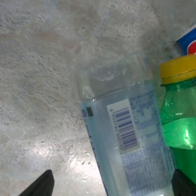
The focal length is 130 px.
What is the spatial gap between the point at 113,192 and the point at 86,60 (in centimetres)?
11.0

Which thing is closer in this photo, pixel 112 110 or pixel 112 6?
pixel 112 110

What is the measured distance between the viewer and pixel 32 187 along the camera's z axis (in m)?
0.08

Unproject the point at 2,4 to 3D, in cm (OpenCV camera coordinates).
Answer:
(-8.5, -7.9, 13.0)

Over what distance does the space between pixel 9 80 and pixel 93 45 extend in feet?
0.29

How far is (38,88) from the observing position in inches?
5.36

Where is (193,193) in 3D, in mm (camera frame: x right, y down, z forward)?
(52, 48, 64)

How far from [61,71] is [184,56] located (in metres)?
0.11

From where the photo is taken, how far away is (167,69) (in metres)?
0.10

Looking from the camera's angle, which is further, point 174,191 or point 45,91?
point 45,91

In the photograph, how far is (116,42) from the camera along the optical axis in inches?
5.29

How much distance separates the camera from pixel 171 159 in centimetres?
9.8

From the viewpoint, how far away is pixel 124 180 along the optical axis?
86 mm

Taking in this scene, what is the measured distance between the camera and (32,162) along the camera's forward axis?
0.465 ft

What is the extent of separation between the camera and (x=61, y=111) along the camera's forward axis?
13.9 cm

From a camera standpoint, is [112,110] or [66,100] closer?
[112,110]

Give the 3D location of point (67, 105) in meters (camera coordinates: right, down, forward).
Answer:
(-0.031, 0.007, 0.138)

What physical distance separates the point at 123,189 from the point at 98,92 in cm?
6.4

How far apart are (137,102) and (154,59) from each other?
77 mm

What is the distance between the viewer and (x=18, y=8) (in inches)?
5.12

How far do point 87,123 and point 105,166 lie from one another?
1.19 inches
